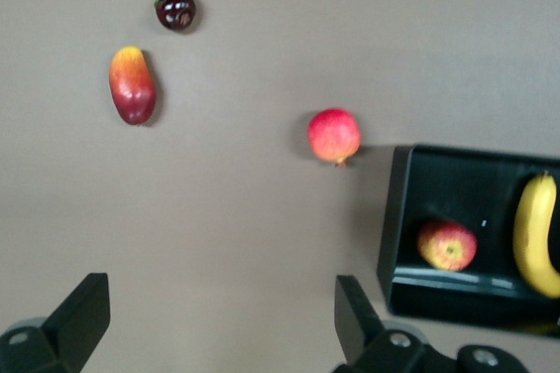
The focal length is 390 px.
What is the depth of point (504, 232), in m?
0.597
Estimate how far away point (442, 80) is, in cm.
58.5
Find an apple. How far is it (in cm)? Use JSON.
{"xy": [446, 244], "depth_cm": 53.7}
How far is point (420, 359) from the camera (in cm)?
9.8
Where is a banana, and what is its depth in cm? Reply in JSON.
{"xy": [532, 222], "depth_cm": 55.0}
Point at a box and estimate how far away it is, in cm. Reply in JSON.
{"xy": [473, 187], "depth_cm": 59.5}
